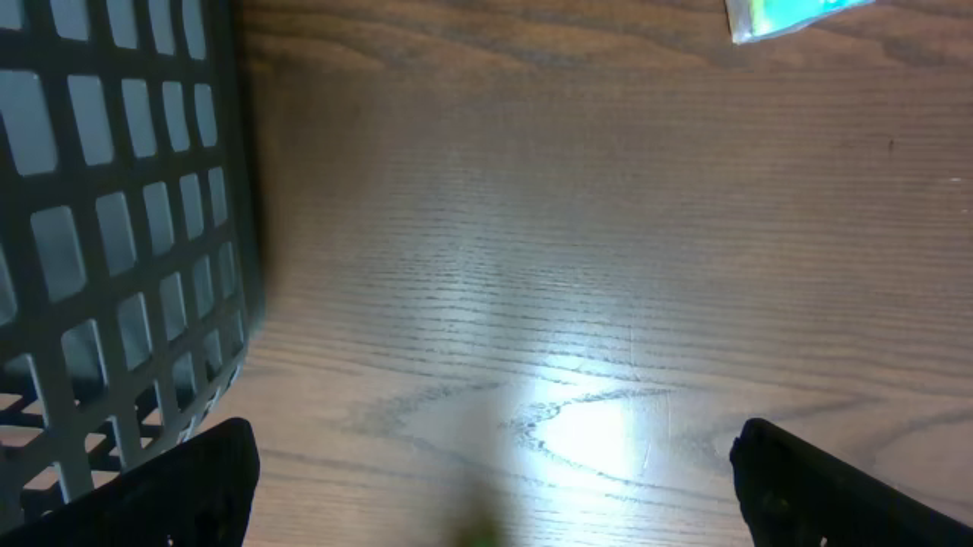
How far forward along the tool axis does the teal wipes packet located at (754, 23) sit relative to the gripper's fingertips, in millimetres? 161 millimetres
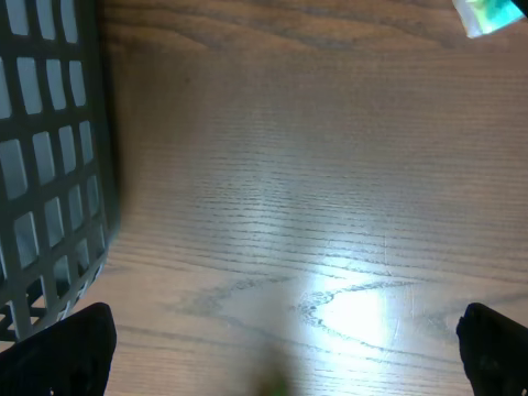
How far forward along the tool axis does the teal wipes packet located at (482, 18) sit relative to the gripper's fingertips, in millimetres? 160 millimetres
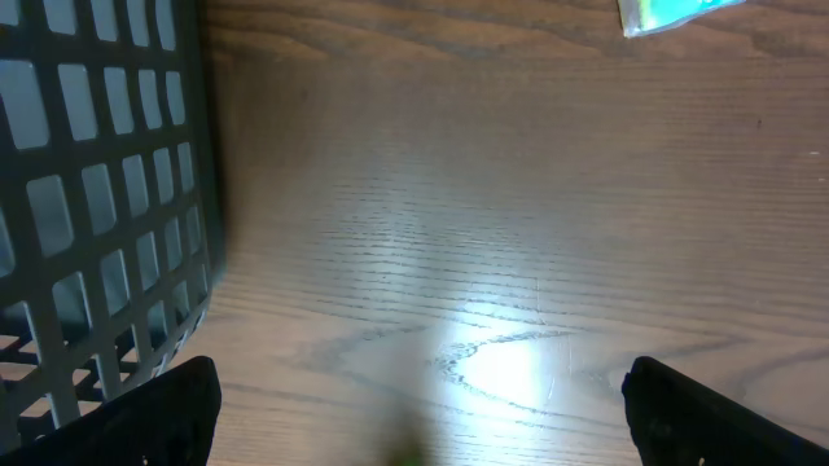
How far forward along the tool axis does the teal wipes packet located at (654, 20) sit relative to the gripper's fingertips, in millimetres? 160 millimetres
